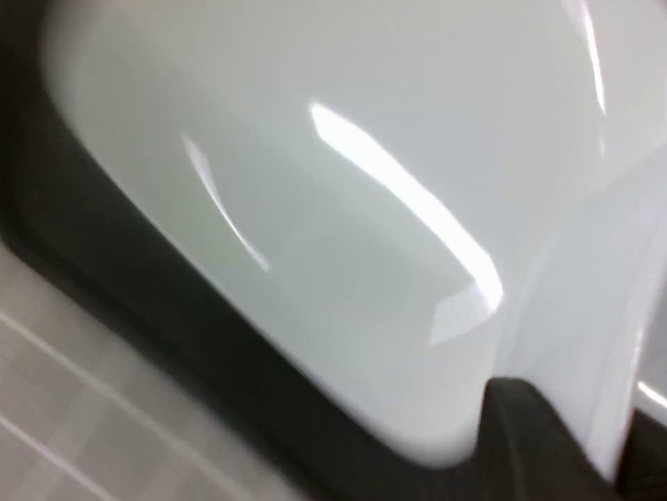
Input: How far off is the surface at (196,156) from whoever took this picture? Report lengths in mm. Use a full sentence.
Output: The surface at (196,156) lies at roughly 300 millimeters from the camera.
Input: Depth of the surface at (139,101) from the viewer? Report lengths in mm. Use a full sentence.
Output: Relative to the camera, the surface at (139,101) sits at a depth of 291 millimeters.
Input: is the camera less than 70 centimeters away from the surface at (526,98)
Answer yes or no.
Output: Yes
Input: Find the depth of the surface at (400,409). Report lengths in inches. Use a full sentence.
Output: The surface at (400,409) is at a depth of 12.5 inches.
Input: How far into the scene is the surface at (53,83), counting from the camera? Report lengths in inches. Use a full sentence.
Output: The surface at (53,83) lies at roughly 11.2 inches from the camera.
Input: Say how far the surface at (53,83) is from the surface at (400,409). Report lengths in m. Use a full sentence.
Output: The direct distance between the surface at (53,83) and the surface at (400,409) works out to 0.227 meters.
